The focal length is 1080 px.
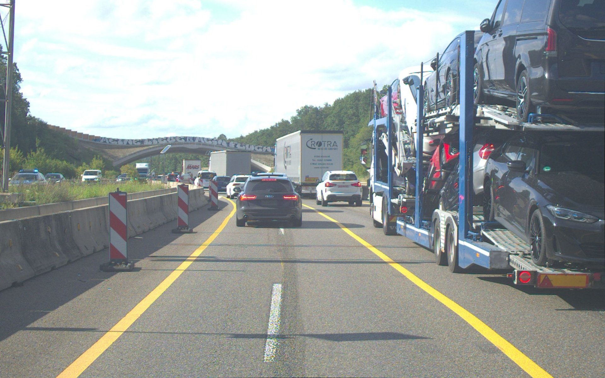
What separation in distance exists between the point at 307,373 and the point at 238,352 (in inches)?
42.9

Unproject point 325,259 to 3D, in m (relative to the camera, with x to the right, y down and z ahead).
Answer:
(0.43, 1.29, 18.90)

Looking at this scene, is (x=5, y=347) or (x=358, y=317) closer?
(x=5, y=347)

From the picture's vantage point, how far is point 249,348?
369 inches

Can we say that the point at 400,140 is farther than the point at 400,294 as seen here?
Yes

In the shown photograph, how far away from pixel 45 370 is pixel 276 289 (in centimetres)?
601

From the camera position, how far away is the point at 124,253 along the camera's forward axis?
1662cm

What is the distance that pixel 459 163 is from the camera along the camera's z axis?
19.2 metres

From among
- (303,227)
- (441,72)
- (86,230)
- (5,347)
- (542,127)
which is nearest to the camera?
(5,347)

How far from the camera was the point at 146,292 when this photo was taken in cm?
1357

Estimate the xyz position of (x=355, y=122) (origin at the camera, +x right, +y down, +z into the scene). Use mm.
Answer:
(3205, -3638, 63311)

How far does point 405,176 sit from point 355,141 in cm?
3828

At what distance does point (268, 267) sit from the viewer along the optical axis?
1723 cm

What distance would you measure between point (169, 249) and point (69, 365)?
12421 mm

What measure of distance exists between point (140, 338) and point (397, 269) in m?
7.74

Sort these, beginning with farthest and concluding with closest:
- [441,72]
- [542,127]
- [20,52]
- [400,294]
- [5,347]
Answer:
1. [441,72]
2. [20,52]
3. [400,294]
4. [542,127]
5. [5,347]

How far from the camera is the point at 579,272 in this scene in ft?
38.8

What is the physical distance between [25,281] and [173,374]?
6.54 m

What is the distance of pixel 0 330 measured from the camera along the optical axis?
1028 cm

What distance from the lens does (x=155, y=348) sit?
928 centimetres

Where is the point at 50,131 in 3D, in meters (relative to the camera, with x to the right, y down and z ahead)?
(-3.81, -0.81, 16.45)

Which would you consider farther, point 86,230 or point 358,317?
point 86,230

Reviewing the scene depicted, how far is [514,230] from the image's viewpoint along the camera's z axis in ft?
48.6
